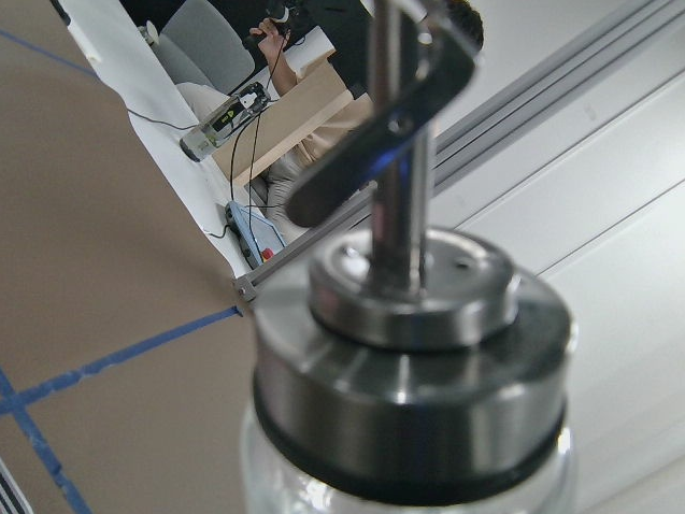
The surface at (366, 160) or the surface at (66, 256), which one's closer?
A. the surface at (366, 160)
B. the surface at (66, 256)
A
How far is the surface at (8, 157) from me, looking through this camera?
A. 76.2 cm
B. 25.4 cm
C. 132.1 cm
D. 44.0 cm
D
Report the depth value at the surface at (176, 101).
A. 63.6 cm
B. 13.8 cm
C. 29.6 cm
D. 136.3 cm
D
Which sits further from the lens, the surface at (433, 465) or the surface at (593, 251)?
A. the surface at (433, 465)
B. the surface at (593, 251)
B
